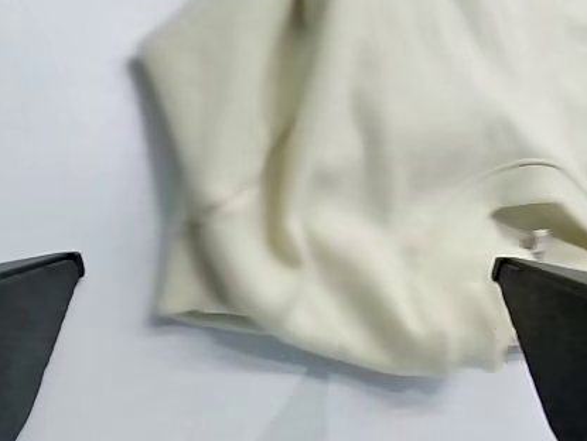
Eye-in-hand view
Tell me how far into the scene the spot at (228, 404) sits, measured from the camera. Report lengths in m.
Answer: Roughly 0.122 m from the viewpoint.
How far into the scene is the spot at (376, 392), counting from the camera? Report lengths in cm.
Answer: Approximately 15.1 cm.
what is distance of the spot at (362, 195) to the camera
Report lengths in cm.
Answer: The camera is 13.8 cm from the spot at (362, 195).
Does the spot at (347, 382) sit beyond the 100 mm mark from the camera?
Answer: Yep
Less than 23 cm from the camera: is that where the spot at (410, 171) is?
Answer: Yep
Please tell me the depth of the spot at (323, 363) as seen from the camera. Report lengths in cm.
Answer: Maybe 14.0 cm.
